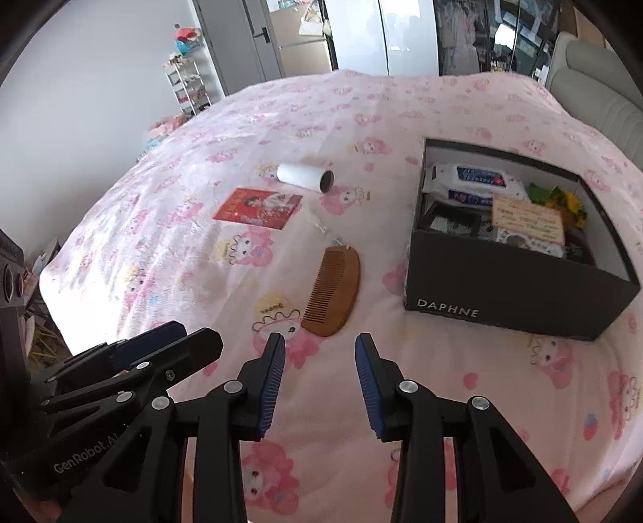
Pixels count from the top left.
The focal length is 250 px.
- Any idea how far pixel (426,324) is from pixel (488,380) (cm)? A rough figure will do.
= 9
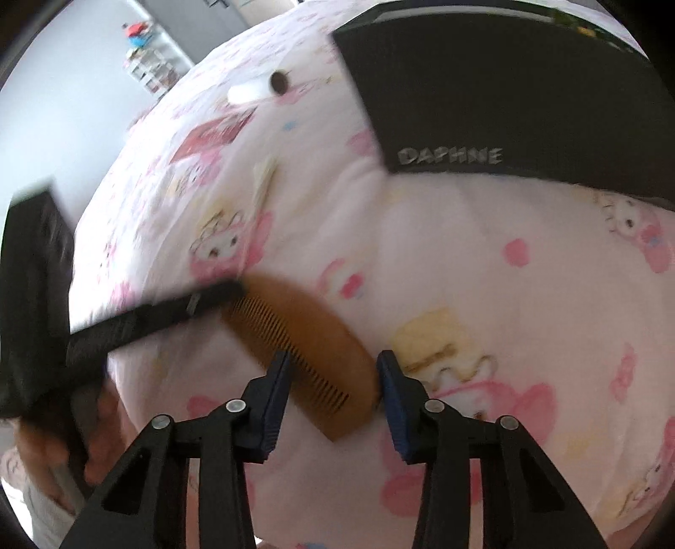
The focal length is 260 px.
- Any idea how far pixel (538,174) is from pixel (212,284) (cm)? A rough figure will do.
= 22
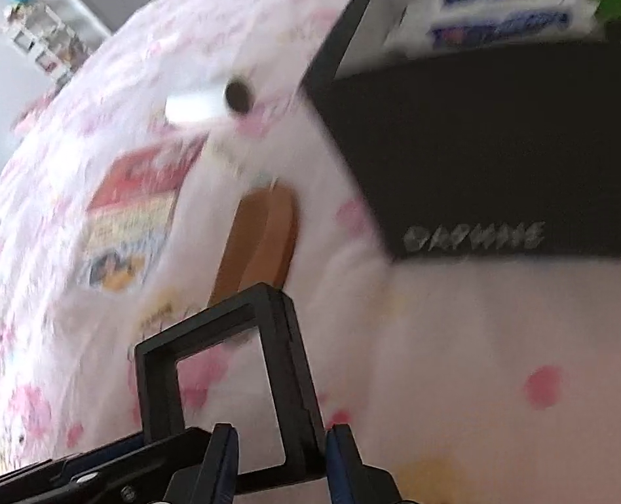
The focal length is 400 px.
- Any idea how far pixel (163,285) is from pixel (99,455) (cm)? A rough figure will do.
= 15
